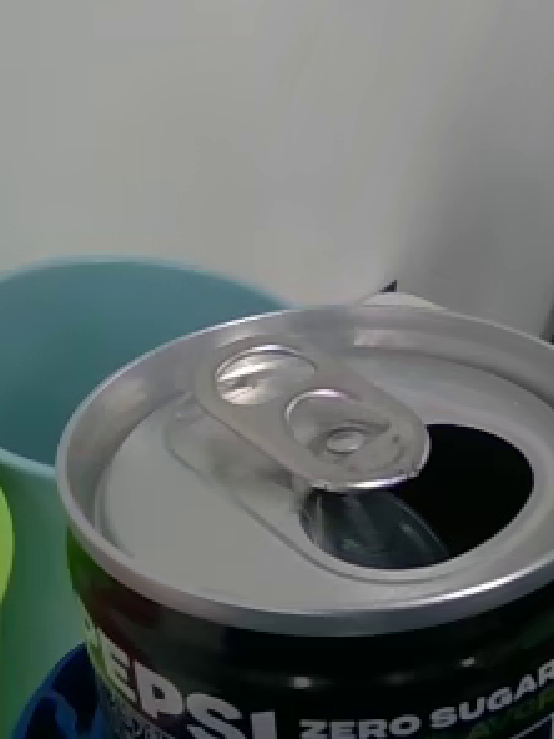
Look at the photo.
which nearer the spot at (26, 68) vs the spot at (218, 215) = The spot at (26, 68)
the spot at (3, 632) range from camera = 38.3 cm
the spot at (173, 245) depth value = 66.2 cm
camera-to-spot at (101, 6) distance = 52.1 cm
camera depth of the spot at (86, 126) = 55.1 cm
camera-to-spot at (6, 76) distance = 49.4 cm
